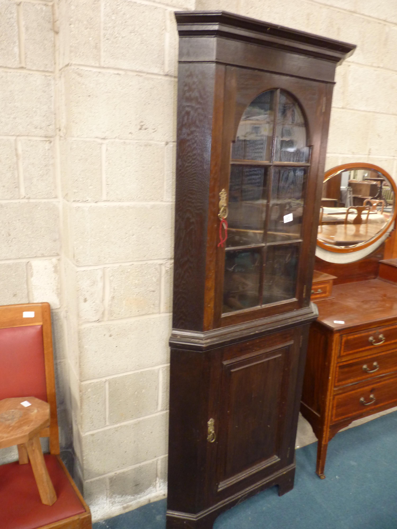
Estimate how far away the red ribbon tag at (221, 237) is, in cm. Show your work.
Edge pixels: (224, 218), (221, 246)
Actual size ≈ 9.9 cm
Apparent size = √((224 - 221)² + (246 - 218)²) = 28 px
Focal length ≈ 410 px
Depth = focal length · actual size / apparent size = 410 · 9.9 / 28 = 145.0 cm
